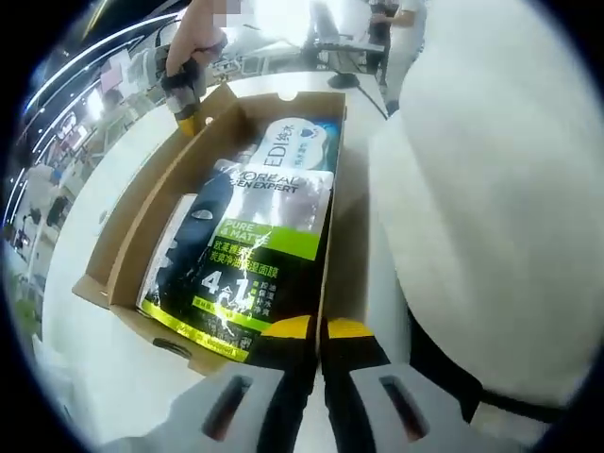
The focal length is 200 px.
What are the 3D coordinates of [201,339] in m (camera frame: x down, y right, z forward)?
(0.068, -0.068, 0.097)

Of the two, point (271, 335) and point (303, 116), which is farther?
point (303, 116)

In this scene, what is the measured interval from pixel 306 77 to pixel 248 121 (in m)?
0.412

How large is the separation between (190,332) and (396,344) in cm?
16.2

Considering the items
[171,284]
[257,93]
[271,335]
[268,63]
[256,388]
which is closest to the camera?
[256,388]

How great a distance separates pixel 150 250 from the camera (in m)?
0.125

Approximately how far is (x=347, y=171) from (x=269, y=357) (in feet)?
0.765

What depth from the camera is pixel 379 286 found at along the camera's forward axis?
17.1 cm

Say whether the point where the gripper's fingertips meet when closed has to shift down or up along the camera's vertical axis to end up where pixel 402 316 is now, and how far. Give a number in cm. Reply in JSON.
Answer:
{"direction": "down", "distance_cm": 2.7}

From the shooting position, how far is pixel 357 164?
258mm

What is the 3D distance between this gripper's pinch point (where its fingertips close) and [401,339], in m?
0.095

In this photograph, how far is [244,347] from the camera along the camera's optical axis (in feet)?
0.313

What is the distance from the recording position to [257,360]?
6.4 centimetres

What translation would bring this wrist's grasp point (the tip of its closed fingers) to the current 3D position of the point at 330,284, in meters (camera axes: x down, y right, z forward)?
(-0.001, 0.020, 0.053)

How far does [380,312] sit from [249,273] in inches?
4.61

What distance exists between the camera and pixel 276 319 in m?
0.105

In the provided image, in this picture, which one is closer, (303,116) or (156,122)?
(303,116)

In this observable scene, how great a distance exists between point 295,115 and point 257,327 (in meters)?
0.259

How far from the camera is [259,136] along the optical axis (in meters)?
0.275

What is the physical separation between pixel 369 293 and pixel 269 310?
0.099m

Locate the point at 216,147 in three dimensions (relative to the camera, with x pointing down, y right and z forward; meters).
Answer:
(-0.101, -0.117, 0.211)

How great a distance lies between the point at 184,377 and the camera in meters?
0.130

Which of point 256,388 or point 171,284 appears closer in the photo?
point 256,388

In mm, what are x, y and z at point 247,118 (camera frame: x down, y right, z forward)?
(-169, -97, 259)

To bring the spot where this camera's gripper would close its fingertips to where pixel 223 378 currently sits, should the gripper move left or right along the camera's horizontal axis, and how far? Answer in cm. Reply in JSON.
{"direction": "left", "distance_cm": 2.7}

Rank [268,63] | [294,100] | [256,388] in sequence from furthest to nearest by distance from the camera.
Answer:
1. [268,63]
2. [294,100]
3. [256,388]

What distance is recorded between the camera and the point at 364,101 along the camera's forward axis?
1.236 feet
